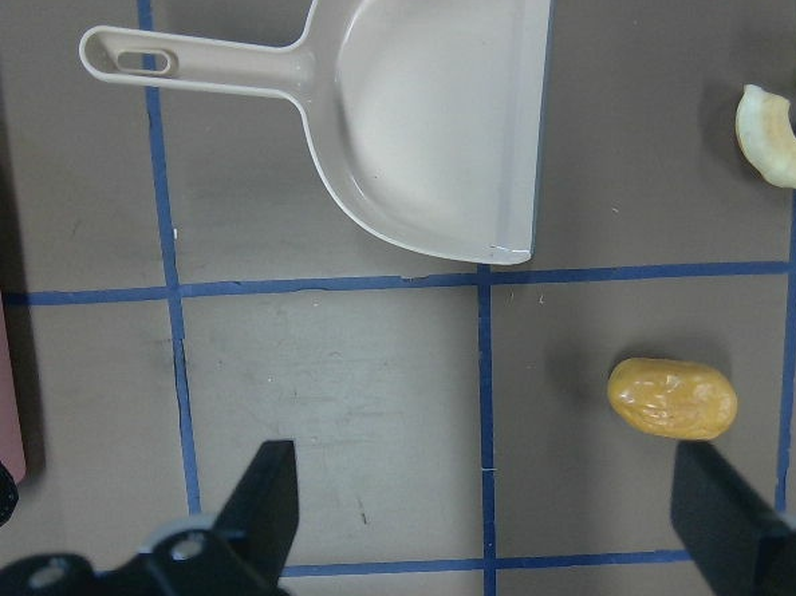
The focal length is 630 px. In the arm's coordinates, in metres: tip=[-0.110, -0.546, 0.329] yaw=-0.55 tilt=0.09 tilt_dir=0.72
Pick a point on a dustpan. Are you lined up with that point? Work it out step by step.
Dustpan: pixel (429, 117)
Where the gripper would land: (453, 315)
Error right in the image ≈ -0.015 m
Error up in the image ≈ 0.145 m
Image right, in the arm's axes = (cos(yaw), sin(yaw)) = (cos(-0.55), sin(-0.55)) = (0.853, -0.523)
Image up, in the arm's axes = (-sin(yaw), cos(yaw)) = (0.523, 0.853)
Move = error right × image right + error up × image up = -0.015 × (0.853, -0.523) + 0.145 × (0.523, 0.853) = (0.063, 0.132) m
Goal = tip + move = (-0.110, -0.546) + (0.063, 0.132) = (-0.047, -0.414) m
Length of the move = √(0.063² + 0.132²) = 0.146 m
Lined up (within 0.02 m)? 0.146 ≥ 0.02, so no
